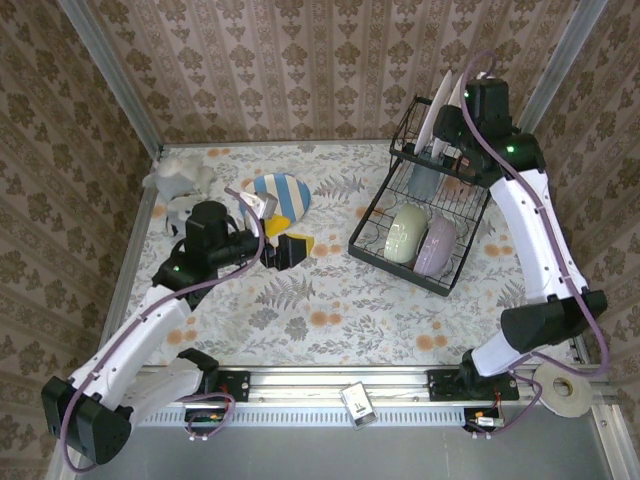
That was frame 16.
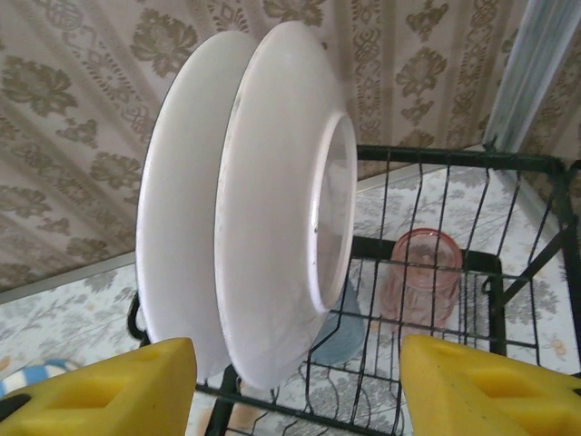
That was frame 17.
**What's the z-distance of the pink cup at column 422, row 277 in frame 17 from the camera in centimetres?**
About 31.2 centimeters

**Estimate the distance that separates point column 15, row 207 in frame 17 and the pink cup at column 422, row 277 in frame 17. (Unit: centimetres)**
About 53.5 centimeters

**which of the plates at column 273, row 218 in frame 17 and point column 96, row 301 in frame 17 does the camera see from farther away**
Point column 96, row 301 in frame 17

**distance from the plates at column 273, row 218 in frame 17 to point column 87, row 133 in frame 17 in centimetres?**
About 39.0 centimeters

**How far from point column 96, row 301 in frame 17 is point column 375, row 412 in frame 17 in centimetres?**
About 44.6 centimeters

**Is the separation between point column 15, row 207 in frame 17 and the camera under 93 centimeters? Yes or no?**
Yes

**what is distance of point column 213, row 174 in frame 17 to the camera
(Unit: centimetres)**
About 14.2 centimeters

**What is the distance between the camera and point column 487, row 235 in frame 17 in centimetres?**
About 48.9 centimeters

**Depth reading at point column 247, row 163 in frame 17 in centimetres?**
About 12.0 centimeters

